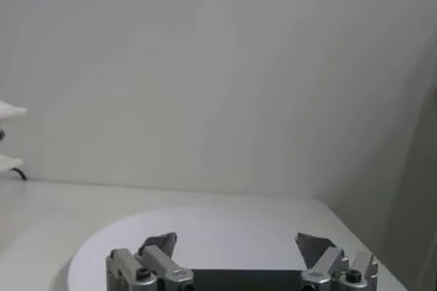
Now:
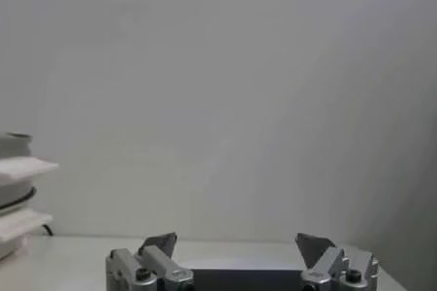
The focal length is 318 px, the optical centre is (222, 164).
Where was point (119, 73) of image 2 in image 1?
[91, 14]
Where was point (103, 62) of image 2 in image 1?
[73, 1]
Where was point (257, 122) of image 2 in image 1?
[233, 75]
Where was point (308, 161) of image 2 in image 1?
[281, 117]
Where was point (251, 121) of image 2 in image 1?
[227, 74]
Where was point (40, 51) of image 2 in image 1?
out of view
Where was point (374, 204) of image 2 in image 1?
[340, 161]
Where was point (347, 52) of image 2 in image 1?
[327, 8]
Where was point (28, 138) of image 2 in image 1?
out of view
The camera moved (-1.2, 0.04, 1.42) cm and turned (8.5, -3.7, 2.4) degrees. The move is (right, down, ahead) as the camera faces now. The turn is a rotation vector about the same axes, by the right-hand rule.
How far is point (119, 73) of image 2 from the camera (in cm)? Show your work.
In image 1: (91, 14)
Lens distortion: small
Corrected for the turn = (91, 14) rotated by (-8.5, 3.7, -2.4) degrees = (116, 76)
Parallax in x = 116 - 119 = -3 px, too small to triangulate
Depth ≈ 63.1 cm
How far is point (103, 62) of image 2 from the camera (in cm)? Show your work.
In image 1: (73, 1)
Lens distortion: small
Corrected for the turn = (73, 1) rotated by (-8.5, 3.7, -2.4) degrees = (100, 65)
Parallax in x = 100 - 103 = -3 px, too small to triangulate
Depth ≈ 63.0 cm
